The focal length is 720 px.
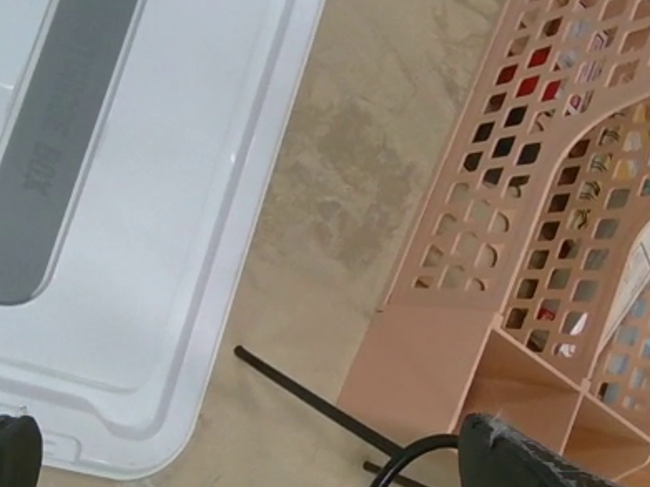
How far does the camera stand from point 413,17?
0.438 meters

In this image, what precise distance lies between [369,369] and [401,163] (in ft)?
0.406

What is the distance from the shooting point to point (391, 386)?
0.373 m

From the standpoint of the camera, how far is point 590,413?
41.0cm

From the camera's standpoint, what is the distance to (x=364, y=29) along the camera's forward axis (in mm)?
417

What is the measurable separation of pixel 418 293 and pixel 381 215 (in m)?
0.053

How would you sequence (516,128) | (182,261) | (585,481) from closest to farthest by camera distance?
(585,481)
(182,261)
(516,128)

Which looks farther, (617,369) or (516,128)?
(617,369)

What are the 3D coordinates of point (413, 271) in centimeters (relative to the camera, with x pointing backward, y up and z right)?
(-41.0, -1.7, 4.9)

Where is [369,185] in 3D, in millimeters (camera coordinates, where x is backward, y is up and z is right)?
(-417, 32, 25)

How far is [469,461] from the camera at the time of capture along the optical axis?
0.138 m

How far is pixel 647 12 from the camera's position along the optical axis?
38.8cm

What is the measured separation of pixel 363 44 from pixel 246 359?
0.190 meters

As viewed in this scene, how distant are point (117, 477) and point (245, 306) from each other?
0.106m

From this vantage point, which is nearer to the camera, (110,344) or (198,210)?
(110,344)

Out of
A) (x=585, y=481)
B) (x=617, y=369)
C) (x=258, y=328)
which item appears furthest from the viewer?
(x=617, y=369)

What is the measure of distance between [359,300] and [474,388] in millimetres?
94

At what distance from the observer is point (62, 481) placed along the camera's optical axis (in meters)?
0.311

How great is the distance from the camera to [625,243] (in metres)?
0.414

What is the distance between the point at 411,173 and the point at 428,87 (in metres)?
0.054

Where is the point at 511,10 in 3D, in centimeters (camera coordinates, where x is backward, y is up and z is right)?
(-47.4, 14.6, 11.7)

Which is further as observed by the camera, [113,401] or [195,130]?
[195,130]

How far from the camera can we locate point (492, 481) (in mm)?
124
